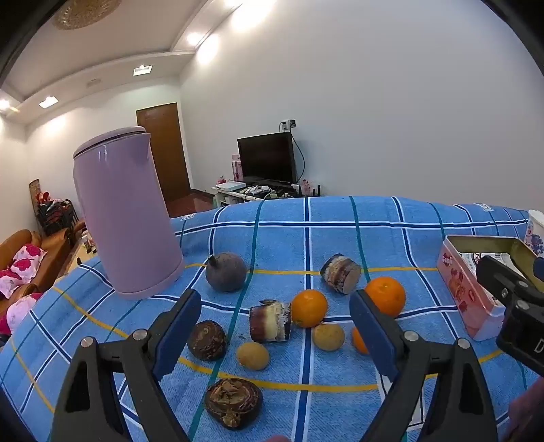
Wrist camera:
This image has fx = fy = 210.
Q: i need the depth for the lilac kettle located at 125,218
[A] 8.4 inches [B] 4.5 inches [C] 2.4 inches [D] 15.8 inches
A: [A] 8.4 inches
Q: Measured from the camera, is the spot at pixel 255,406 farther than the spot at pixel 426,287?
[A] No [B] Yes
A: [A] No
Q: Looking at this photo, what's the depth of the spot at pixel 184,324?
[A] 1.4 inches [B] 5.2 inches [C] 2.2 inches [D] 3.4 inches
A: [D] 3.4 inches
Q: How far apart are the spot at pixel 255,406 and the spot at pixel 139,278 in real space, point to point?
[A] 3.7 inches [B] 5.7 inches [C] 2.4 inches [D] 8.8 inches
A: [D] 8.8 inches
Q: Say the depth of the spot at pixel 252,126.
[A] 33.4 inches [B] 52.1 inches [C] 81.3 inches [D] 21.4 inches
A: [C] 81.3 inches
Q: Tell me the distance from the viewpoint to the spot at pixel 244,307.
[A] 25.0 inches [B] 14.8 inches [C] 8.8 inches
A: [C] 8.8 inches
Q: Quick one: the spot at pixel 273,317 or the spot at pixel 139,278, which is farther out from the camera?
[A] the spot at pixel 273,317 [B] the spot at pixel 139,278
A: [B] the spot at pixel 139,278
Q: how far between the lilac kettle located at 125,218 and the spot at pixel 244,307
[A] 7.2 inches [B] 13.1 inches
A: [A] 7.2 inches
